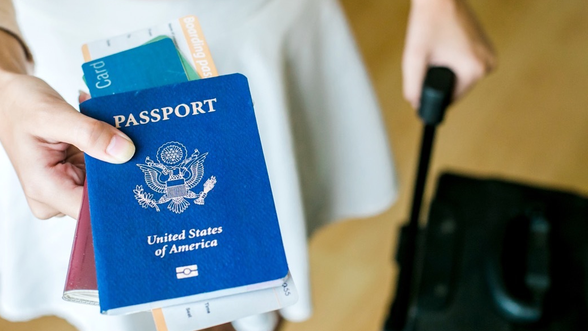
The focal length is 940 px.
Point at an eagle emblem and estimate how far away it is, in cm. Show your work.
Location: (173, 178)
Opposite edges: (135, 196), (207, 155)
Size in the image = √((207 - 135)² + (196 - 155)²) = 83 px
True size ≈ 4.3 cm
Depth = focal length · true size / size in the image = 940 · 4.3 / 83 = 48.7 cm
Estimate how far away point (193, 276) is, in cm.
48.4
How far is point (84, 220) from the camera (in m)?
0.500
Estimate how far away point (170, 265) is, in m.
0.484
